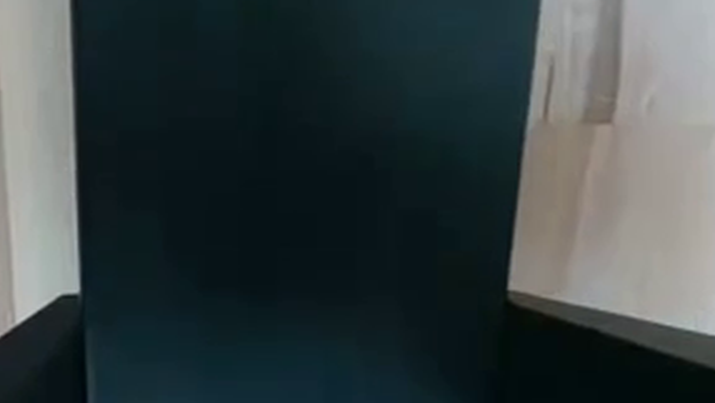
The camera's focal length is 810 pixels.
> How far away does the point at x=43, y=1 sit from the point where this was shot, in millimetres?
130 mm
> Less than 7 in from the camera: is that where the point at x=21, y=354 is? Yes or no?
Yes
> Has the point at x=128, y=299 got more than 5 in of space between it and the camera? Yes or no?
No
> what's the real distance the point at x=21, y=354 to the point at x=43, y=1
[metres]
0.075 m
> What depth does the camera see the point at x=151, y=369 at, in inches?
3.4 in
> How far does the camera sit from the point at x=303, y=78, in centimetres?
8.1 cm
